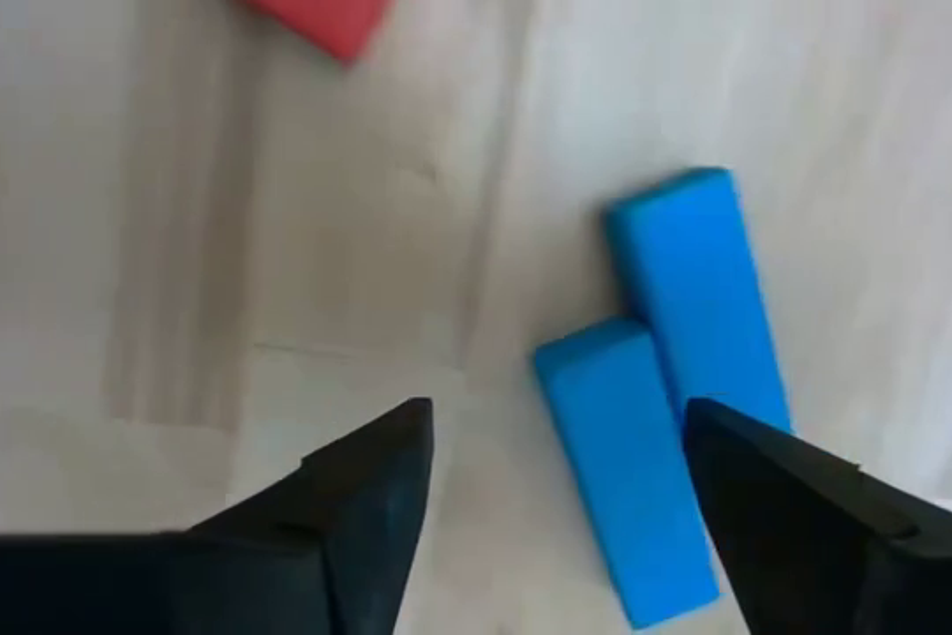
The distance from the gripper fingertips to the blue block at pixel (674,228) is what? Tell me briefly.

roughly 42 millimeters

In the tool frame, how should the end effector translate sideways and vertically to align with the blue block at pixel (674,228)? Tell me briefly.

Move 21 millimeters to the right and 34 millimeters up.

